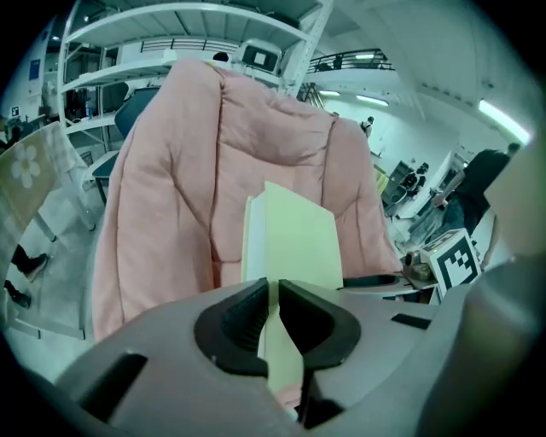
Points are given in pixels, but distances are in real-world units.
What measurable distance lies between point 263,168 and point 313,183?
6.60 inches

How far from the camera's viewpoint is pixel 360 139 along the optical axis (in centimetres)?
36.4

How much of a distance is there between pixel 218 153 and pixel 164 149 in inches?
5.63

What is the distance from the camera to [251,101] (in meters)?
0.25

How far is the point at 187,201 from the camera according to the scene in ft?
0.69

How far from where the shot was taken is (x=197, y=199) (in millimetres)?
228

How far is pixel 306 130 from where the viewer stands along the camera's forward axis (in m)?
0.33

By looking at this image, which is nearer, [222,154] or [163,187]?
[163,187]

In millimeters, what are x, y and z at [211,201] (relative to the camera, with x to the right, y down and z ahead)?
(-136, -32, 266)

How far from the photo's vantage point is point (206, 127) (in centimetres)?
21.1

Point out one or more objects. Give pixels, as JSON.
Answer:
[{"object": "book", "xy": [293, 240]}]

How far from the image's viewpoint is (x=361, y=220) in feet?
1.11

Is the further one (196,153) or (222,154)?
(222,154)

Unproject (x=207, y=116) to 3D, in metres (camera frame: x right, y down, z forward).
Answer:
(-0.134, -0.205, 0.207)

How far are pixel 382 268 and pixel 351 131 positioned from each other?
45.7cm

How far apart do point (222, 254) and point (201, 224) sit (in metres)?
0.09

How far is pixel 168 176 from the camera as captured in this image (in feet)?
0.53

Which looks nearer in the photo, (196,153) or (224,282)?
(196,153)
